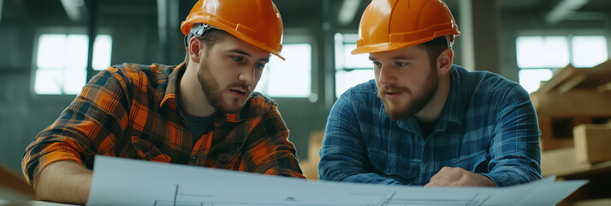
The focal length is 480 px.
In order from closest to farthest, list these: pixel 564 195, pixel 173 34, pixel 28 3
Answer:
pixel 564 195, pixel 173 34, pixel 28 3

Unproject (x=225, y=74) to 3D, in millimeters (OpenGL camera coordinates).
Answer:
(-297, 107, -1771)

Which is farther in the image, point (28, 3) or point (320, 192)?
point (28, 3)

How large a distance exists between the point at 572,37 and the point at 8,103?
12517mm

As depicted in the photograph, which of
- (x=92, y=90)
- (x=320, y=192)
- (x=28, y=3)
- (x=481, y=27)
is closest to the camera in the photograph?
(x=320, y=192)

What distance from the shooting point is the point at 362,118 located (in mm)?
1829

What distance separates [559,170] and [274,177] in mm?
2386

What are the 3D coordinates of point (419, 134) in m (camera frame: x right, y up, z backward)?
(0.43, -0.12, -1.78)

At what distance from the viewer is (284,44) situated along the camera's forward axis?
34.3 feet

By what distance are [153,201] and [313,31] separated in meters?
10.0

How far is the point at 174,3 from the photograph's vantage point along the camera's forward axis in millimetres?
8828

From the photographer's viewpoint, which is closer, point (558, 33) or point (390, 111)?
point (390, 111)

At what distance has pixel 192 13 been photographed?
189 centimetres

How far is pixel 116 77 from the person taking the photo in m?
1.71

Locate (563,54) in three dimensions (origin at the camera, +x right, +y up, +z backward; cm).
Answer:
(585, 110, -1080)

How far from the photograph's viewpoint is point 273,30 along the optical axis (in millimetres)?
1801

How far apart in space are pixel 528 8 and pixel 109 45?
951 cm

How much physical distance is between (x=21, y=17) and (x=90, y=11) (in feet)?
11.3

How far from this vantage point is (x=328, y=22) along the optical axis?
30.6ft

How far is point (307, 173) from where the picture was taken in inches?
184

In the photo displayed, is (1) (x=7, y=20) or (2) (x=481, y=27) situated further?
(1) (x=7, y=20)

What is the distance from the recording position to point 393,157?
1777 millimetres

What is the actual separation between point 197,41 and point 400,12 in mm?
791
